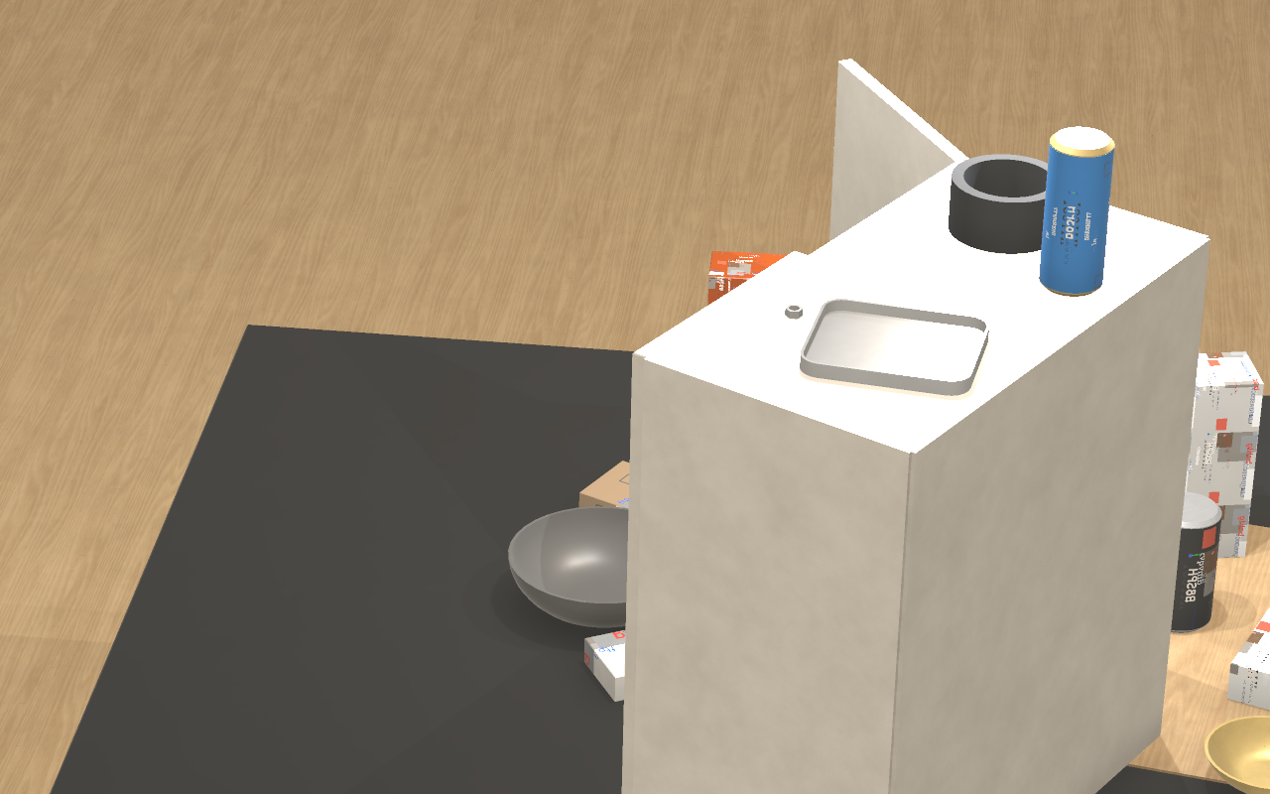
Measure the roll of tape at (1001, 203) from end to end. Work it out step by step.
True size ≈ 8.2 cm
Edges: (949, 199), (1044, 207)
Size in the image = √((1044 - 949)² + (207 - 199)²) = 95 px
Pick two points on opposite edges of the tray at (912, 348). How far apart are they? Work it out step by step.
True size ≈ 14.1 cm
Edges: (809, 335), (981, 358)
Size in the image = √((981 - 809)² + (358 - 335)²) = 174 px
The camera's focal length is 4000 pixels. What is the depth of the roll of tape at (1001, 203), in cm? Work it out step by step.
Depth = focal length · true size / size in the image = 4000 · 8.2 / 95 = 345.3 cm
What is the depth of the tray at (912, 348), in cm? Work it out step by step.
Depth = focal length · true size / size in the image = 4000 · 14.1 / 174 = 324.1 cm
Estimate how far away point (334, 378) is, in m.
4.235
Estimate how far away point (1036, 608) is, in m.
3.350
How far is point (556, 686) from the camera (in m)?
3.715
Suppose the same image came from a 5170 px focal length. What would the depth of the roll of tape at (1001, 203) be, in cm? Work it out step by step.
Depth = focal length · true size / size in the image = 5170 · 8.2 / 95 = 446.3 cm
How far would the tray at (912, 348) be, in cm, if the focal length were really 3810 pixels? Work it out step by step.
Depth = focal length · true size / size in the image = 3810 · 14.1 / 174 = 308.7 cm
